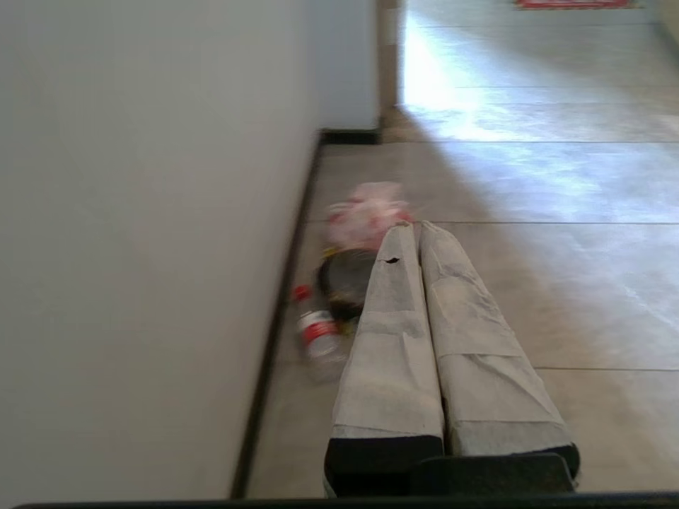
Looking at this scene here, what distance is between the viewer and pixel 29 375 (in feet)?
1.08

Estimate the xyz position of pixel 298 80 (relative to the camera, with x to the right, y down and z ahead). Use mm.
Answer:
(-96, -410, 1101)

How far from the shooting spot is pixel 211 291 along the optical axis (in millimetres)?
630

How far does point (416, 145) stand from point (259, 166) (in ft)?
2.27

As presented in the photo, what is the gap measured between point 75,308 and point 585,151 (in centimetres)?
135.5

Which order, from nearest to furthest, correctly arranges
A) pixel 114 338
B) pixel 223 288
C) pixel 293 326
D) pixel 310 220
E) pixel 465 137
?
pixel 114 338
pixel 223 288
pixel 293 326
pixel 310 220
pixel 465 137

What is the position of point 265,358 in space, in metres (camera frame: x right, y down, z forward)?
(-0.137, 0.195, 0.871)

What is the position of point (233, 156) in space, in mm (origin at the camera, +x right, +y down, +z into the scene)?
(-157, -146, 707)

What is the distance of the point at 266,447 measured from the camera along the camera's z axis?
30.46 inches

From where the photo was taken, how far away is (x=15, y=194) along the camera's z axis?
31.8cm

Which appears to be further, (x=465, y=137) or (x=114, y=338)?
(x=465, y=137)

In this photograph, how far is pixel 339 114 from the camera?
1363mm

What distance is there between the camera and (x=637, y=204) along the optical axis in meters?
1.11

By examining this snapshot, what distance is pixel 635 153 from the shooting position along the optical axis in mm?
1274

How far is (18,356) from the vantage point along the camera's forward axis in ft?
1.05

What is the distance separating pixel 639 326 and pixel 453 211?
0.49 metres

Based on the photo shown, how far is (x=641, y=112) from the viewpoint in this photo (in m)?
1.43

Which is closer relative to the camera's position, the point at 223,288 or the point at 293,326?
the point at 223,288

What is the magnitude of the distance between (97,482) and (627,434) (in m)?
0.76

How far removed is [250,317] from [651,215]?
3.251 feet

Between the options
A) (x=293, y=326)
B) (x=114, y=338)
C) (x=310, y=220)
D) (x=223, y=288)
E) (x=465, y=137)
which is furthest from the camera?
(x=465, y=137)

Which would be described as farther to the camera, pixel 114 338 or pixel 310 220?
pixel 310 220

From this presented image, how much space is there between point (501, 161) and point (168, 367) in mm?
1085
